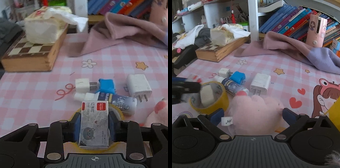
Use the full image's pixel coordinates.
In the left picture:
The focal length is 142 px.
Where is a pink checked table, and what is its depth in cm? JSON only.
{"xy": [29, 94], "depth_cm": 29.3}
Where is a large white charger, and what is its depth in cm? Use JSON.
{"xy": [139, 86], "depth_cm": 27.6}
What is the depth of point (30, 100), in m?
0.282
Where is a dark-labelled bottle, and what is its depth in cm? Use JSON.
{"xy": [116, 100], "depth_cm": 24.5}
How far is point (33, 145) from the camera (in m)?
0.073
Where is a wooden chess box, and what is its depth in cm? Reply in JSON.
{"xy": [31, 56], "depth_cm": 31.5}
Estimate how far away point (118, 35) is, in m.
0.397
